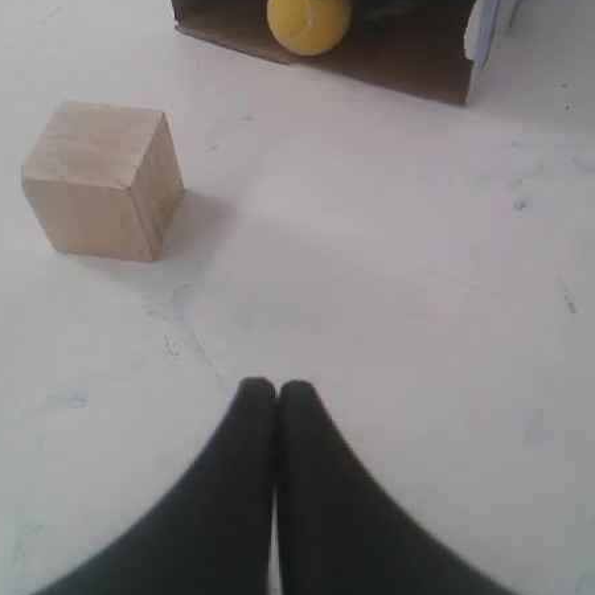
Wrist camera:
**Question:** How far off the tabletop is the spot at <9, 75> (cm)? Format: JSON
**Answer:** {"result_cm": 0.0}

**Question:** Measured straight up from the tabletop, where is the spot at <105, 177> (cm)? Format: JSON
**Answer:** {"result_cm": 6.5}

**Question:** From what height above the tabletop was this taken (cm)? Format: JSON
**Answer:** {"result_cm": 29.2}

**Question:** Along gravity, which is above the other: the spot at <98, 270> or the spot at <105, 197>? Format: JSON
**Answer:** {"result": "spot at <105, 197>"}

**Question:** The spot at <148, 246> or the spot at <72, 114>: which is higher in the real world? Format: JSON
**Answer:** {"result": "spot at <72, 114>"}

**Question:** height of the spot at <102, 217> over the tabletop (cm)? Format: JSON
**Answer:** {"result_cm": 4.0}

